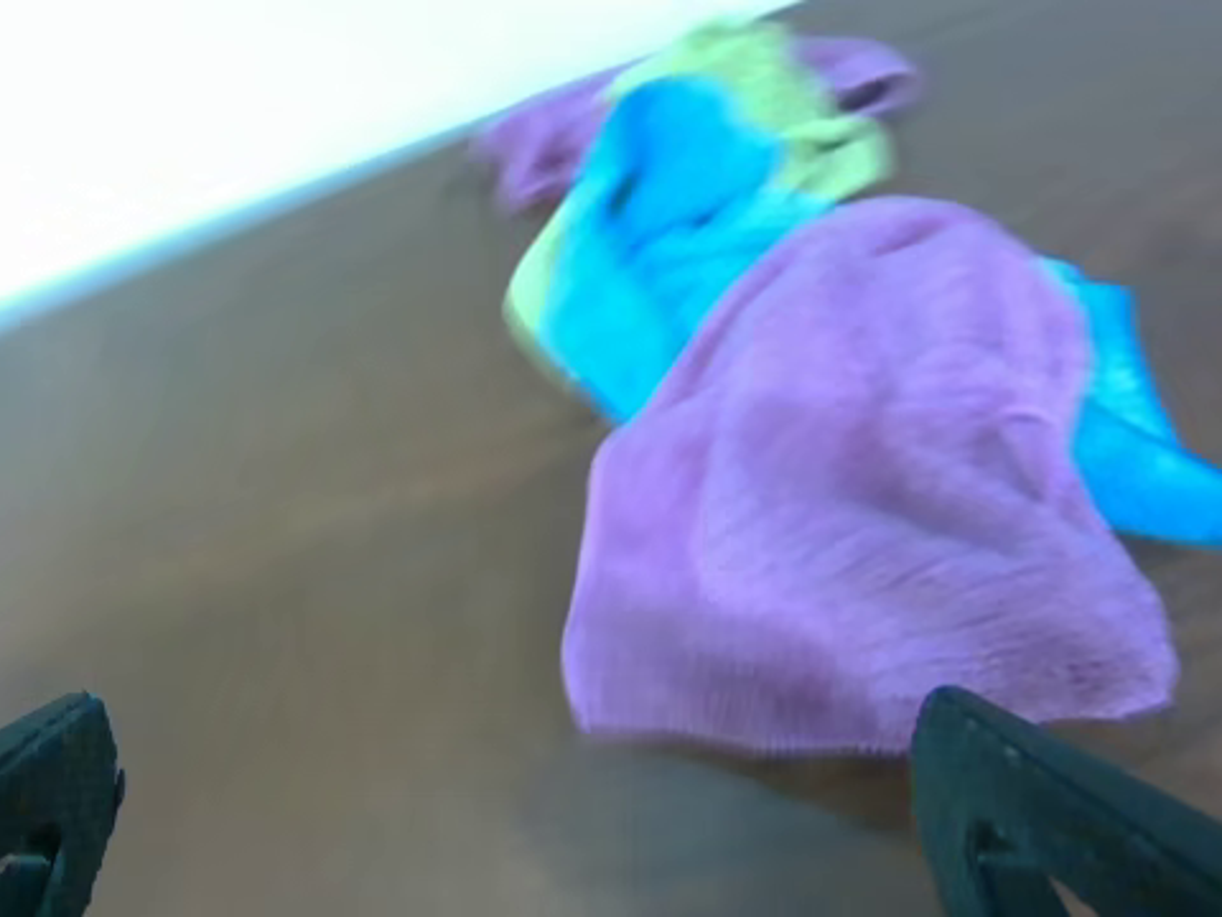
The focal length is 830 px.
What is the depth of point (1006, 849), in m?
0.080
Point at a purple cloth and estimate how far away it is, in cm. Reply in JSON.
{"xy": [851, 548], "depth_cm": 21.3}
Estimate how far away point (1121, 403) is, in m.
0.267
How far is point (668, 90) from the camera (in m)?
0.355
